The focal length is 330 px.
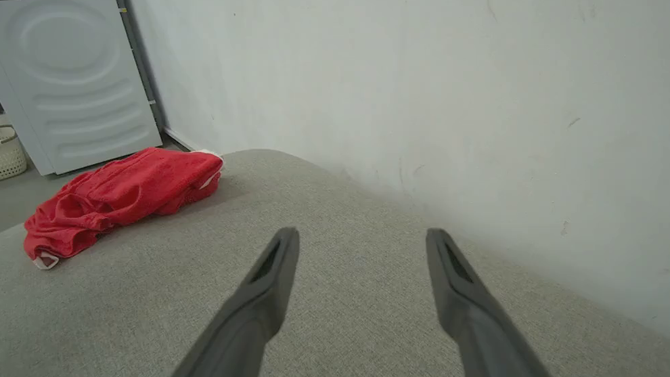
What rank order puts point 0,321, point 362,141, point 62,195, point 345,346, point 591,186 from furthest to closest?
point 362,141 → point 62,195 → point 591,186 → point 0,321 → point 345,346

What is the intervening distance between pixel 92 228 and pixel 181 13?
3.011 feet

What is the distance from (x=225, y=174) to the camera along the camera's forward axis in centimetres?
52.1

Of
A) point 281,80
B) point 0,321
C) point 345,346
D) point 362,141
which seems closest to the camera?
point 345,346

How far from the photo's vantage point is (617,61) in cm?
28.7

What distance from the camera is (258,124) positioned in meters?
0.928

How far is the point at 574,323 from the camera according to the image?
0.256 meters

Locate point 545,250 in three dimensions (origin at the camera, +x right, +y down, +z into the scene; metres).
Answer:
(0.272, 0.081, 0.411)

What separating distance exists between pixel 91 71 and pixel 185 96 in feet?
1.358

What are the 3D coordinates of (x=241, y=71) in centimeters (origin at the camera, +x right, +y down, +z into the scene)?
(-23.9, -30.1, 88.8)

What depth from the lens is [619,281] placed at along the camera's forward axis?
35.1cm

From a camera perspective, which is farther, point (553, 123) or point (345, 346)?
point (553, 123)

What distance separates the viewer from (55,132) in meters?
1.371

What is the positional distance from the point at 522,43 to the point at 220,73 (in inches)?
33.68

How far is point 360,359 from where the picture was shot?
22.9 cm

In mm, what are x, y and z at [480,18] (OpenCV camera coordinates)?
(168, -196, 374)

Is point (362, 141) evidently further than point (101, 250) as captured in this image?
Yes

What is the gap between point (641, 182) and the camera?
30.4cm

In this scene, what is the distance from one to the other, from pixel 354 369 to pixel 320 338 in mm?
35

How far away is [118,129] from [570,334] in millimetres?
1723

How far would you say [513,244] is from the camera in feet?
1.462

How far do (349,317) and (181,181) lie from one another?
263 mm

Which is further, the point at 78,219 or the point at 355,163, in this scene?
the point at 355,163
